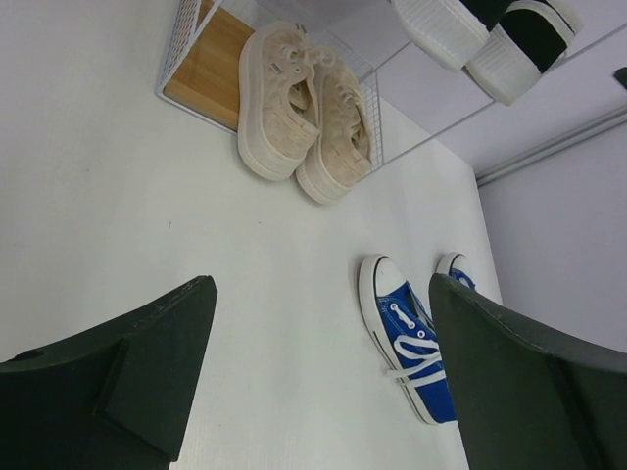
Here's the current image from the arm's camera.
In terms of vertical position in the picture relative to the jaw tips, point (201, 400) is further down.
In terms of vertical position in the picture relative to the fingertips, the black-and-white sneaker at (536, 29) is further up.
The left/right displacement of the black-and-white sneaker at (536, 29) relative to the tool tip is 17.7 cm to the right.
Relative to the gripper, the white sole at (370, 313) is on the right.
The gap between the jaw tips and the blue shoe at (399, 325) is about 39.2 cm.
